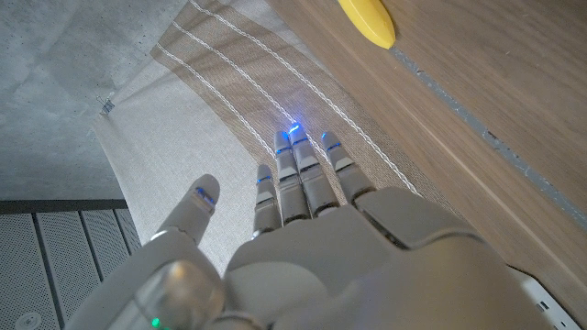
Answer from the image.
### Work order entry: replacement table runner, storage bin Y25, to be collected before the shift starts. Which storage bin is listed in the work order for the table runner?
The work order lists storage bin Y25.

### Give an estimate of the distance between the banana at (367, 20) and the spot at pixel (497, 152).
Approximately 215 millimeters

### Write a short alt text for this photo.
A grey robot hand reaches over a beige and brown cloth with white stripes on a wooden surface.

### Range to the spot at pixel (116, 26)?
Approximately 804 millimeters

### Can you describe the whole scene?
A grey robot hand with blue marks near its fingertips stretches out over a beige and brown cloth with white stitched lines. The cloth lies beside a wood-grain surface, where the end of a smooth yellow object is in view. A mottled grey surface and dark perforated panels are on the left.

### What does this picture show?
It shows a grey mechanical hand with its fingers extended over a striped cloth, with part of a yellow object near the top edge.

